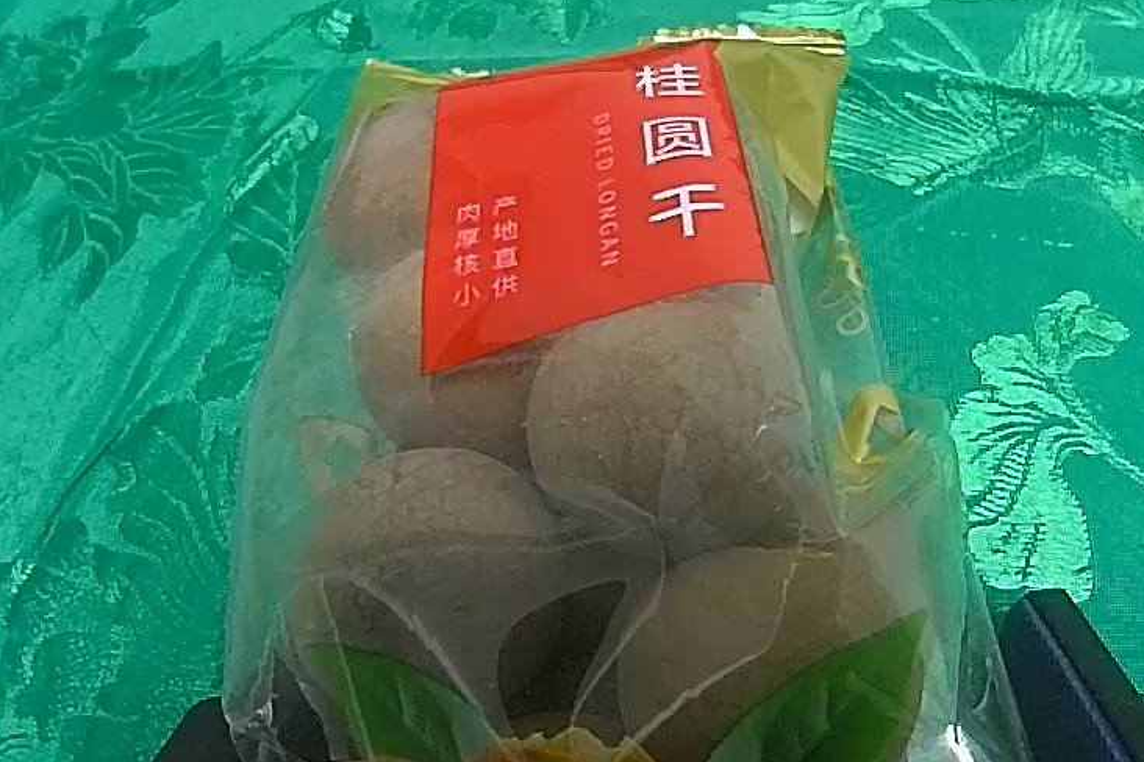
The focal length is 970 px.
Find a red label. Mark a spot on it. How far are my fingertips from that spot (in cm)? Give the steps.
Where the fingertips would meet: at (679, 613), depth ~ 12.9 cm
Red label: at (586, 192), depth ~ 9.9 cm
Forward = object depth - fingertip depth = 9.9 - 12.9 = -3.0 cm
Right of the fingertips ~ -1.0 cm
Down from the fingertips ~ -5.3 cm
Distance = sqrt(forward**2 + right**2 + down**2) = sqrt((-3.0)**2 + (-1.0)**2 + (-5.3)**2) = 6.2 cm
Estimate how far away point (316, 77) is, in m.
0.197
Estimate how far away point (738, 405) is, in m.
0.081
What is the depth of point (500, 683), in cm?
7.1
